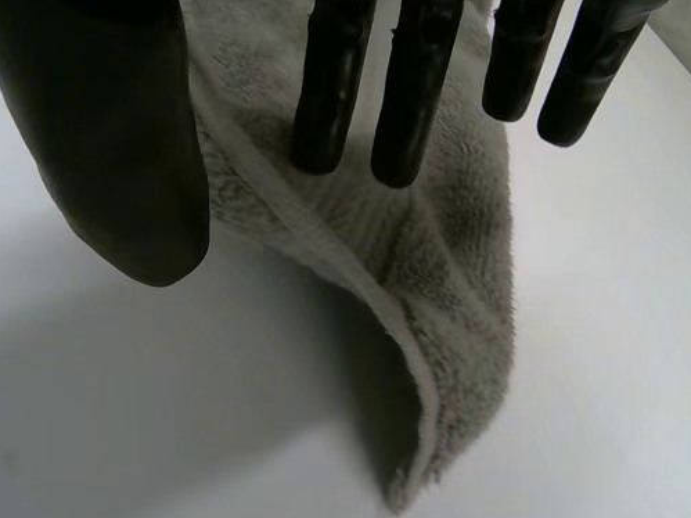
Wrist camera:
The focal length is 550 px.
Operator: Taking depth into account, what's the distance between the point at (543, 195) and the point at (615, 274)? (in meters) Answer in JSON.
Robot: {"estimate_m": 0.077}
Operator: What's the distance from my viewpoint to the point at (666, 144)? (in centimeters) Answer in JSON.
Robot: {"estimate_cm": 50.0}
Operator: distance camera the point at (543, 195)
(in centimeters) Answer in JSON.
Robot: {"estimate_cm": 40.4}
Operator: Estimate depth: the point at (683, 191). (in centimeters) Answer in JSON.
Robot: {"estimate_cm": 47.8}
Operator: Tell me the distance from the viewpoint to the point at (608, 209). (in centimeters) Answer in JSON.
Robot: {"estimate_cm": 42.6}
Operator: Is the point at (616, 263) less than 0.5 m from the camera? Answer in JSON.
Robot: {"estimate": true}
